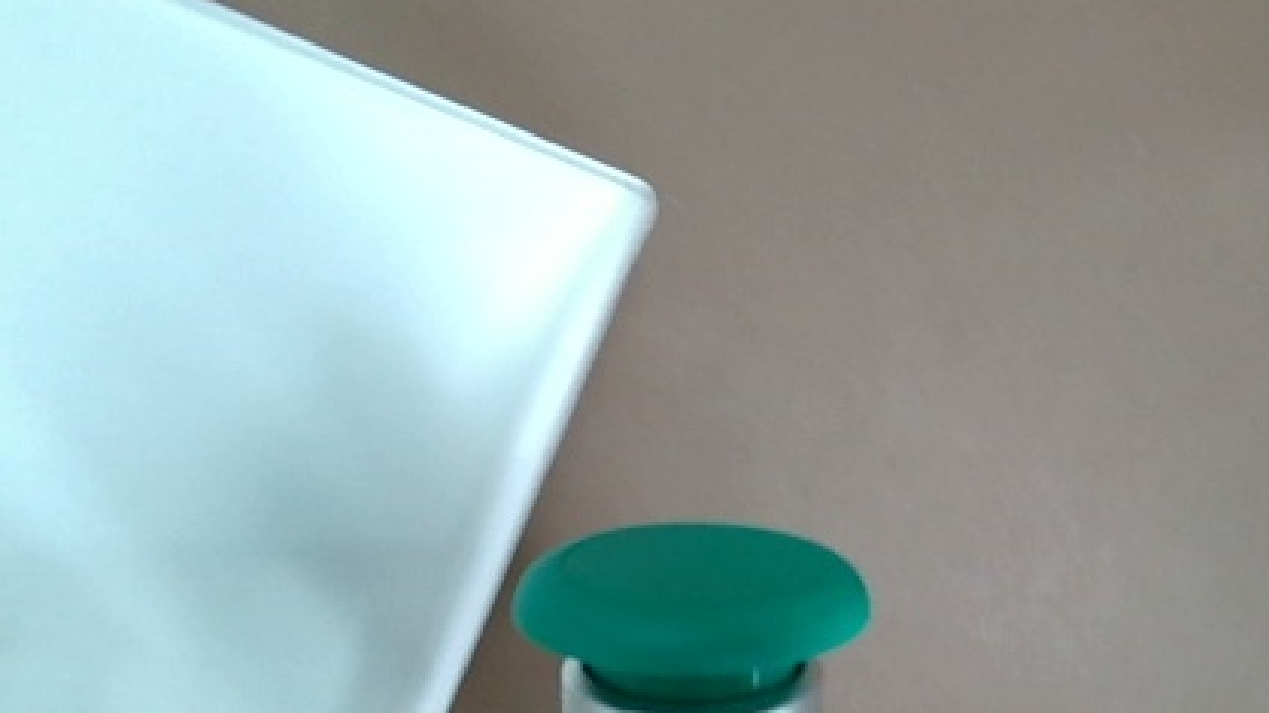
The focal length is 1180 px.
- Find the true width of the green cap. Report lengths in mm.
- Around 38 millimetres, I'd say.
- Please tell me the depth of the green cap as seen from the camera. Report lengths in mm.
- Estimated at 122 millimetres.
